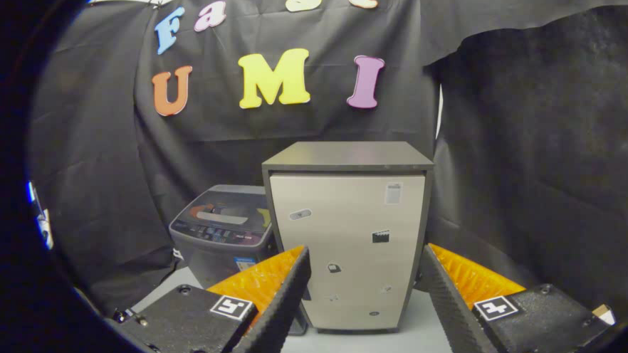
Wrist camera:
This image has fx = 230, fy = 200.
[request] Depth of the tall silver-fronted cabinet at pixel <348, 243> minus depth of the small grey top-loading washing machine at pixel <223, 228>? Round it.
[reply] -15 centimeters
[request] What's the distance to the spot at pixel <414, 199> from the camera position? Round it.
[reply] 46 centimeters
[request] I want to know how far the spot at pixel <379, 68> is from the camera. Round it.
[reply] 96 centimeters
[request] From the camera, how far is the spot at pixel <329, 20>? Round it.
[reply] 88 centimeters
